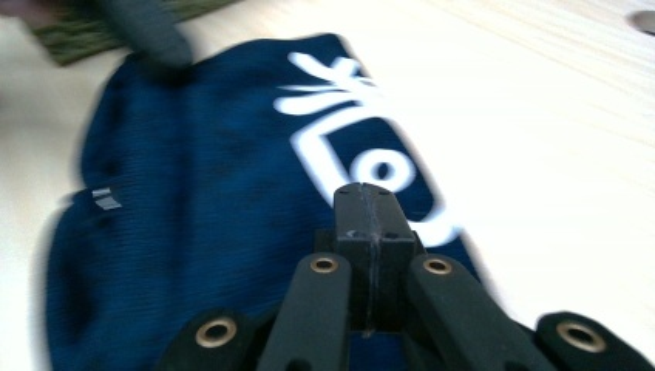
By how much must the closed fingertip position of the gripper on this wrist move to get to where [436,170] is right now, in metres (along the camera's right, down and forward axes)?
(0.057, -0.015, 0.089)

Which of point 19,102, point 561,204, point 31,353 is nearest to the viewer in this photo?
point 31,353

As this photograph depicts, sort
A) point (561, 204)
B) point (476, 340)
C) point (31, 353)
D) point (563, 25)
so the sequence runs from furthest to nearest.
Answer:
point (563, 25) → point (561, 204) → point (31, 353) → point (476, 340)

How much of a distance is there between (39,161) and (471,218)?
0.277 meters

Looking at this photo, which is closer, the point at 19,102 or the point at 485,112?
the point at 485,112

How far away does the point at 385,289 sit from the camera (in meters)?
0.075

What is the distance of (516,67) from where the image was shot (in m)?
0.256

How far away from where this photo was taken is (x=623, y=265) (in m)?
0.164

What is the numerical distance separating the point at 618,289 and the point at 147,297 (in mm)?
205

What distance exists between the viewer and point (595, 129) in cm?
21.6

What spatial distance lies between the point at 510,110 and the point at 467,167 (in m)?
0.064

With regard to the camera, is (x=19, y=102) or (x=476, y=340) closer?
(x=476, y=340)

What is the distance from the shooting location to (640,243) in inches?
6.69

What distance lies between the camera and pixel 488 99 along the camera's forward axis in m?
0.236

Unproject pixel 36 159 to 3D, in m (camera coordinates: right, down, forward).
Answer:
(-0.196, -0.017, 0.224)

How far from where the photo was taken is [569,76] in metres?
0.248

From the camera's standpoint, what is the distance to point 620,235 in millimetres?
173

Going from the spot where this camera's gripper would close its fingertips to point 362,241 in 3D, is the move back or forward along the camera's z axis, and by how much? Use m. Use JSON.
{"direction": "back", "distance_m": 0.040}

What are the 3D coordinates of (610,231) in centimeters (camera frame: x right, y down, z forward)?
(14.9, 2.4, 17.4)

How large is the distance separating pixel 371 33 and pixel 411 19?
43 millimetres

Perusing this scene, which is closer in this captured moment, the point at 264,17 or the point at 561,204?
the point at 561,204

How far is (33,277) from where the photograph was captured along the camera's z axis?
17.4cm

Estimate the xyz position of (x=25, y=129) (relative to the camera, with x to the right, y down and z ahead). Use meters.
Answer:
(-0.220, -0.041, 0.244)

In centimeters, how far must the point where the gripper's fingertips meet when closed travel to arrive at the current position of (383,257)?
4.0

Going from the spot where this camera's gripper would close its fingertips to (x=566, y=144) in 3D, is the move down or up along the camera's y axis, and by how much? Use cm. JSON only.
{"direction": "up", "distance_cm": 3.2}

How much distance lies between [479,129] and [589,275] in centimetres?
10.3

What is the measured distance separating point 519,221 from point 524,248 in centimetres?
1.5
